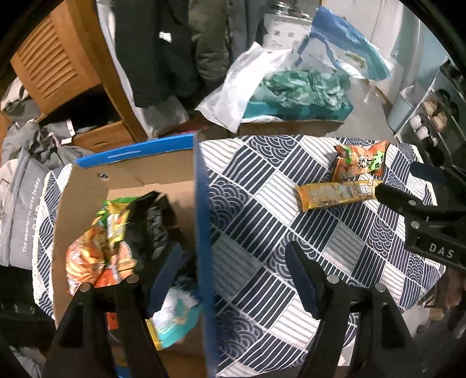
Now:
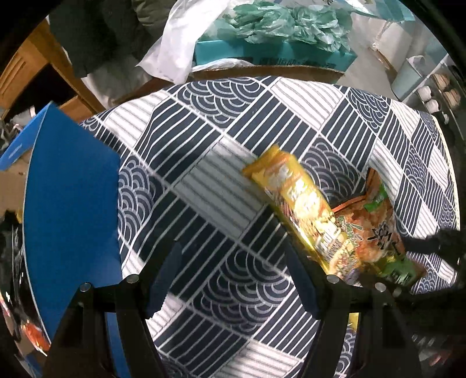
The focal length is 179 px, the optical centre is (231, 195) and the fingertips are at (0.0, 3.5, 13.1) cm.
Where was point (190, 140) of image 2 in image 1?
[260, 172]
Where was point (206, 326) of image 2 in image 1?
[272, 280]
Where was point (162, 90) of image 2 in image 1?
[237, 138]
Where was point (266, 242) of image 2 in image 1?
[302, 229]
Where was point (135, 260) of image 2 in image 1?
[226, 240]
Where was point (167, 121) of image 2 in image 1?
[246, 159]
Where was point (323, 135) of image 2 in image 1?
[329, 170]
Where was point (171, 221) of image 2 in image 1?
[254, 215]
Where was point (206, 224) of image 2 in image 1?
[272, 217]
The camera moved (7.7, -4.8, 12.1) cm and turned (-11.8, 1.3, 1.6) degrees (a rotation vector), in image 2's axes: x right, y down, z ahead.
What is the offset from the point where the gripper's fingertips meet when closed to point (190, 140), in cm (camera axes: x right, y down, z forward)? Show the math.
Match in image 1: (260, 172)
Lens distortion: small
Without the rotation = (260, 172) rotated by (11.8, -1.3, -1.6) degrees = (256, 132)
Parallax in x = 256 − 190 = 66 px
Pixels from centre = 256 − 231 = 25 px
Depth = (focal length × move right − pixels from centre × move ahead) / parallax = (179 × 7.7 − 25 × 12.1) / 66 = (1378.3 − 302.5) / 66 = 1075.8 / 66 = 16.3 cm
Right of the camera ≈ -4.0 cm
Down from the camera ≈ -5.3 cm
From the fingertips = (right, down, depth) − fingertips = (-4.0, -5.3, 16.3) − (0.0, 3.5, 13.1) = (-4.0, -8.8, 3.2) cm
If I closed now, would that point be between the fingertips? no
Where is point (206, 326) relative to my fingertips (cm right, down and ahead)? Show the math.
Match in image 1: (272, 280)
Lens distortion: too large to triangulate
Estimated depth ≈ 12.8 cm
Right of the camera ≈ -2.3 cm
Down from the camera ≈ 11.8 cm
From the fingertips = (right, down, depth) − fingertips = (-2.3, 11.8, 12.8) − (0.0, 3.5, 13.1) = (-2.3, 8.3, -0.3) cm
If I closed now, would that point be between the fingertips? no
